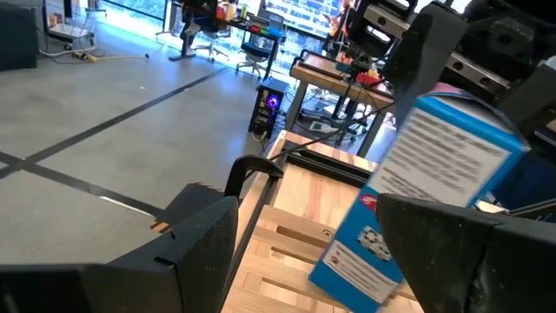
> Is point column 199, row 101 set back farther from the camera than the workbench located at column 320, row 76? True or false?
True
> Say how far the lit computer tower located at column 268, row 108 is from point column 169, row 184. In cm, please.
117cm
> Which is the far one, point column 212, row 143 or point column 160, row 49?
Point column 160, row 49
